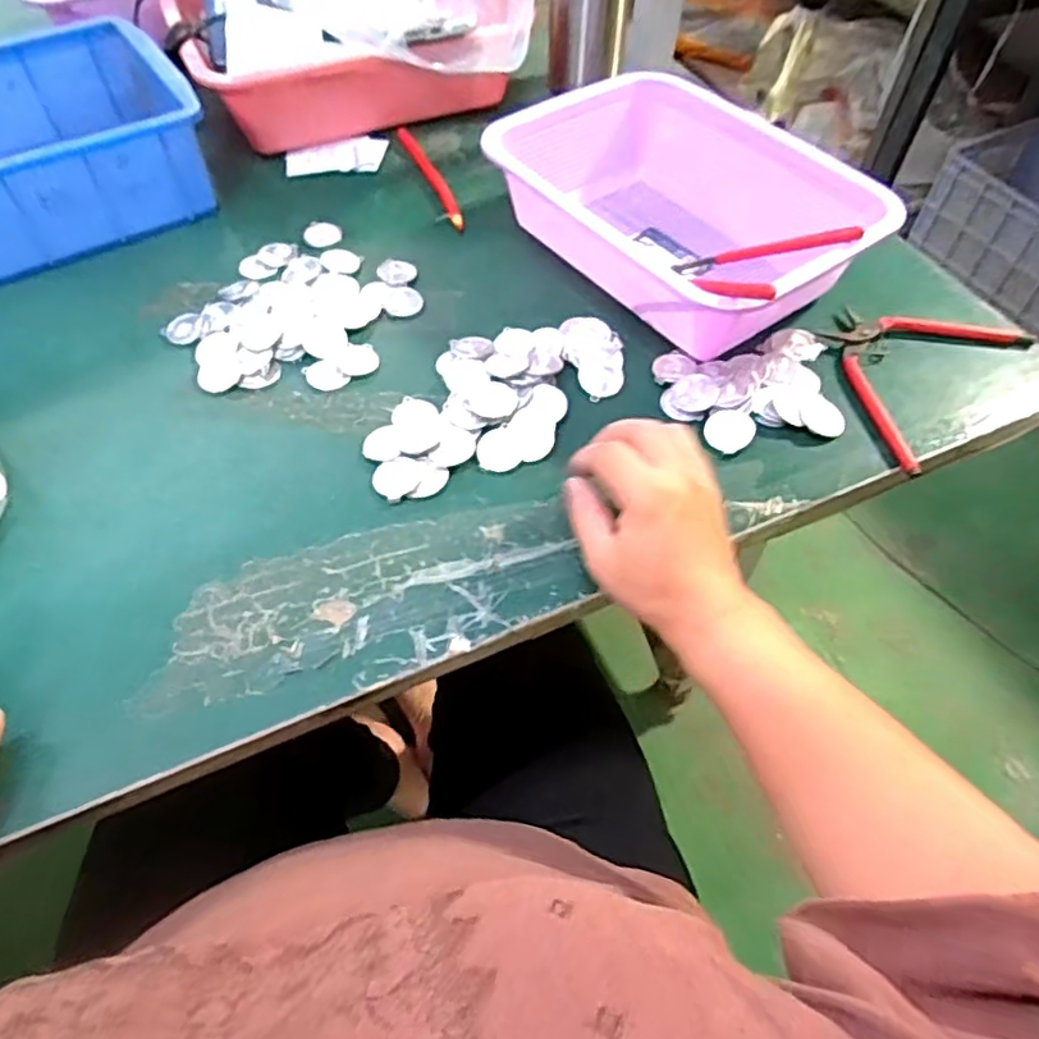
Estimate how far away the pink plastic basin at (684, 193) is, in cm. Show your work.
Edge pixels: (480, 143), (903, 222)
Physical size parallel to the image plane ≈ 32.1 cm
Size in pixels = sqrt((903 - 480)^2 + (222 - 143)^2) = 430 px
Focal length ≈ 740 px
Distance from the camera = focal length * physical size / size in pixels = 740 * 32.1 / 430 = 55.2 cm
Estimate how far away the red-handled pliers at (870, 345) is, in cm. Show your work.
Edge pixels: (1030, 334), (904, 474)
Physical size parallel to the image plane ≈ 13.0 cm
Size in pixels = sqrt((1030 - 904)^2 + (474 - 334)^2) = 188 px
Distance from the camera = focal length * physical size / size in pixels = 740 * 13.0 / 188 = 51.2 cm
